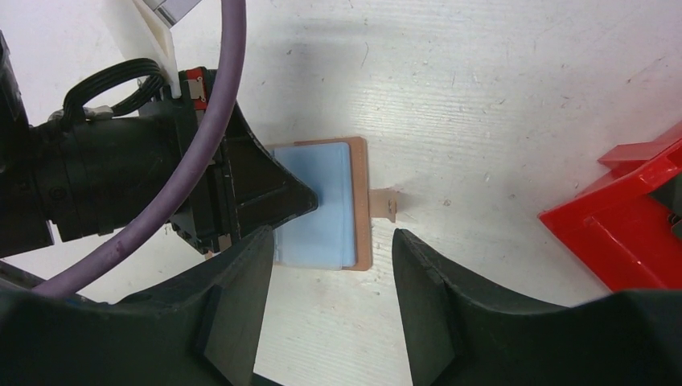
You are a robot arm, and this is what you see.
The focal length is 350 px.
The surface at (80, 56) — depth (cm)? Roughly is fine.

Approximately 37 cm.

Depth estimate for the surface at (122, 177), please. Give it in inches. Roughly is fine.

About 6 in.

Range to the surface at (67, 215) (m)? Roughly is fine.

Looks like 0.15 m.

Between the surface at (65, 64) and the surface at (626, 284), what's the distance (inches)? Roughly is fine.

Around 21 in, point to point.

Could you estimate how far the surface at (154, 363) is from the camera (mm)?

Roughly 56 mm from the viewpoint.

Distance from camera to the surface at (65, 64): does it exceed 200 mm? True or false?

true

